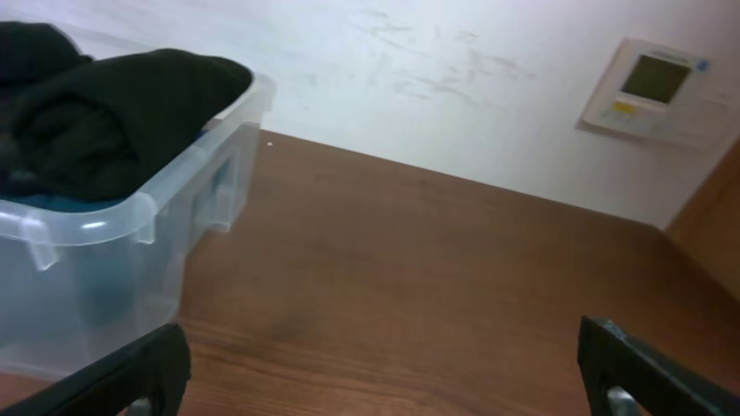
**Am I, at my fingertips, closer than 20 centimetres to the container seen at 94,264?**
yes

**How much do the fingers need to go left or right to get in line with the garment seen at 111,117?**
left by 14.3 centimetres

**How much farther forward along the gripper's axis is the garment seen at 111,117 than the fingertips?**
13.7 centimetres

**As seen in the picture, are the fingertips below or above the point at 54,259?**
below

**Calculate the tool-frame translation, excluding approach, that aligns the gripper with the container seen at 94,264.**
left by 12.8 centimetres; down by 2.6 centimetres

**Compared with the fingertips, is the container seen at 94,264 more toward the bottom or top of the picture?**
top

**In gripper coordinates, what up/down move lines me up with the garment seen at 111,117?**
up by 3.0 centimetres

